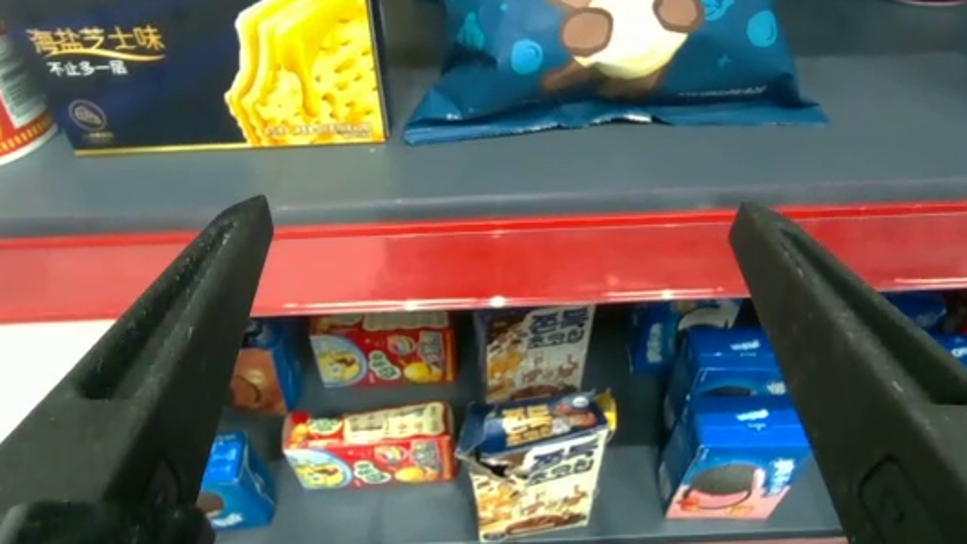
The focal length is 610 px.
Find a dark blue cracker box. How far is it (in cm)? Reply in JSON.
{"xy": [172, 28], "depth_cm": 26.1}
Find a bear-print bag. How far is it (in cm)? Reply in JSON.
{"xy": [610, 11], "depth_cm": 26.6}
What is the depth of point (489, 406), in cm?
48.3
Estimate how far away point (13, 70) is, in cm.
28.6
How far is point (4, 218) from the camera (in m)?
0.27
